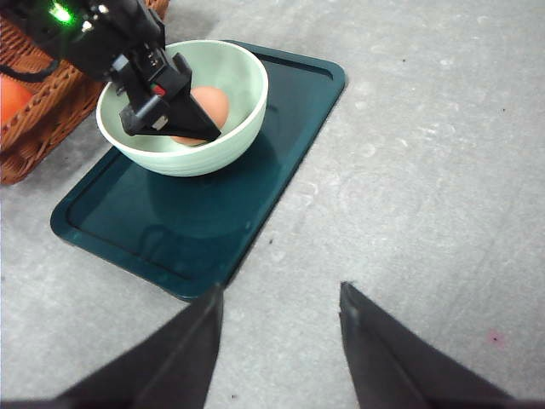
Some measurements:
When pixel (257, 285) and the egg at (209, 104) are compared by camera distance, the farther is the egg at (209, 104).
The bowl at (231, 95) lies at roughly 34.0 cm from the camera.
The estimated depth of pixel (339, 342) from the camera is 24.5 cm.
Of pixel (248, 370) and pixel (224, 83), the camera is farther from pixel (224, 83).
